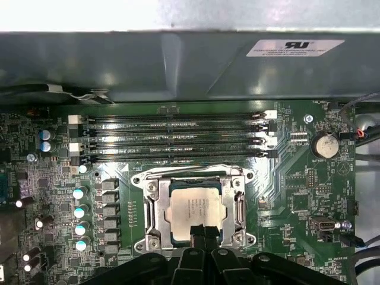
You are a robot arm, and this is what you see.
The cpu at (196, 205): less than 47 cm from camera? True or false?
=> True.
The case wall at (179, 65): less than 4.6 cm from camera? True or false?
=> False.
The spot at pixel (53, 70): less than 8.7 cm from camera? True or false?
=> False.
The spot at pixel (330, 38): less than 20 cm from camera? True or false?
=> True.
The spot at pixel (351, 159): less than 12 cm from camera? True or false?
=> False.
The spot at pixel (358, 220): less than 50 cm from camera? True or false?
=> True.
